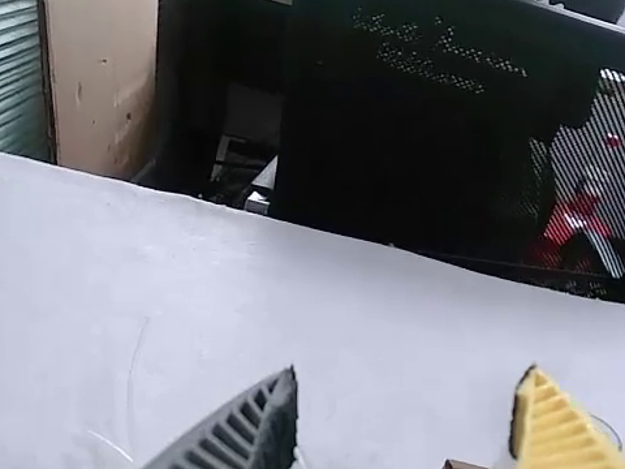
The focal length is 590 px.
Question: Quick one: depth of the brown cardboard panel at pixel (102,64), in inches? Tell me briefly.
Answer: About 57.5 in from the camera.

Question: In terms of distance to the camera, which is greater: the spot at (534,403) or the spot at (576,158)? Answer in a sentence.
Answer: The more distant is the spot at (576,158).

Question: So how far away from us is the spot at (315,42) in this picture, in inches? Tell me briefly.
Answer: Around 23.3 in.

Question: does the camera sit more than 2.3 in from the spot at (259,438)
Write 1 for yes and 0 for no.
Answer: 1

